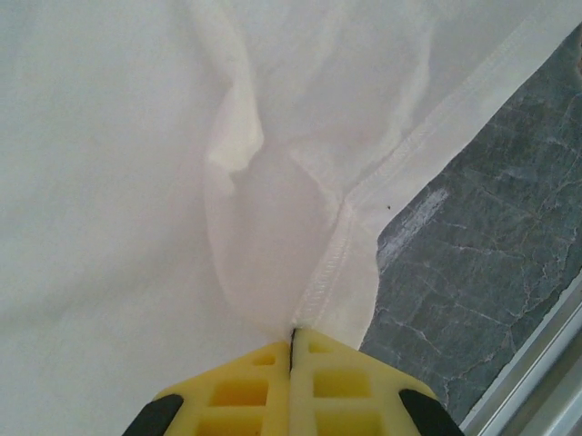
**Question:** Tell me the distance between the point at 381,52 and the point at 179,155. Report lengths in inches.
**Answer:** roughly 4 in

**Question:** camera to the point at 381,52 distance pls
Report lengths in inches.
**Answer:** I'd say 6 in.

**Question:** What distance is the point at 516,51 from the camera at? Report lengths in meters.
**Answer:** Estimated at 0.16 m.

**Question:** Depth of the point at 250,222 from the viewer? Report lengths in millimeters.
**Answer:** Roughly 152 mm.

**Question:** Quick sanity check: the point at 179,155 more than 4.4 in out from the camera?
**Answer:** yep

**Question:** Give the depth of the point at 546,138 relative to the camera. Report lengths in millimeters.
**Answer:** 168 mm or so.

